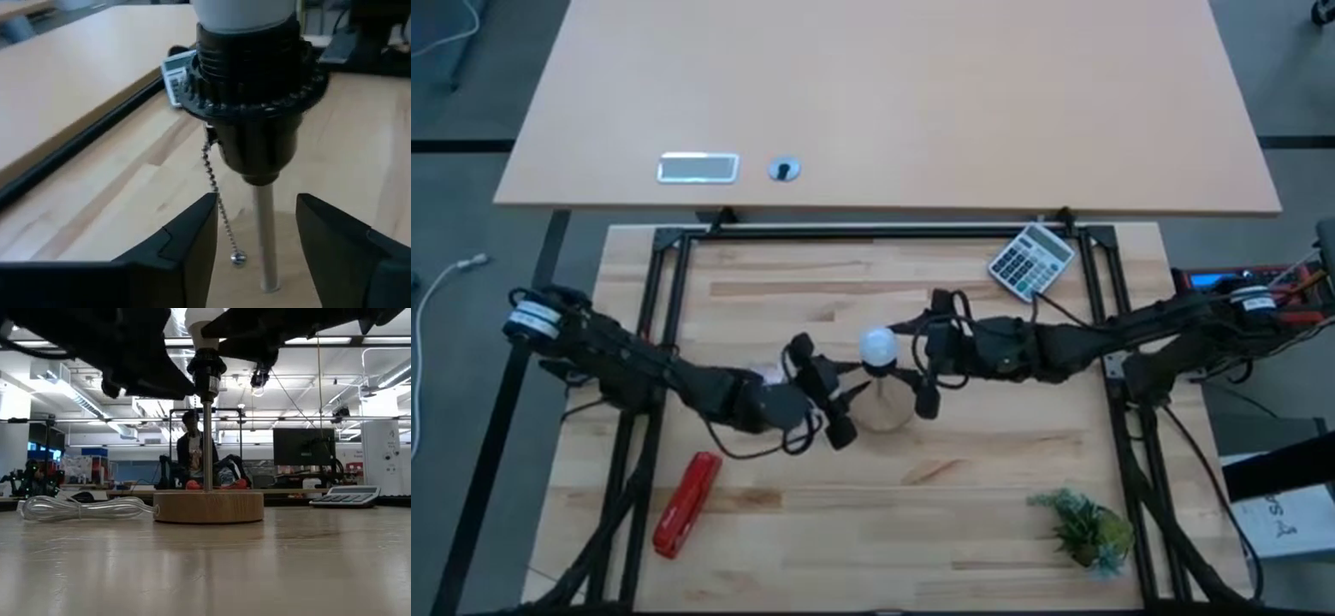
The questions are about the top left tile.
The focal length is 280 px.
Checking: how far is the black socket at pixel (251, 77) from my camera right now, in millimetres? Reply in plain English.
The black socket at pixel (251, 77) sits 87 mm from the camera.
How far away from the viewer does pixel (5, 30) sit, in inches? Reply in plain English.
Along the camera's viewing axis, pixel (5, 30) is 70.8 in out.
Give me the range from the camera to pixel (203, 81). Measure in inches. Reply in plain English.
The depth of pixel (203, 81) is 3.7 in.
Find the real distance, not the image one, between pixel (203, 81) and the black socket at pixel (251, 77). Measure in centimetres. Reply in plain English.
The Euclidean distance from pixel (203, 81) to the black socket at pixel (251, 77) measures 1.7 cm.
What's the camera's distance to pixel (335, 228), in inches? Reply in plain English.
In camera coordinates, pixel (335, 228) has a depth of 2.8 in.
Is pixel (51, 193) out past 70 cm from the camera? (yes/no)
No
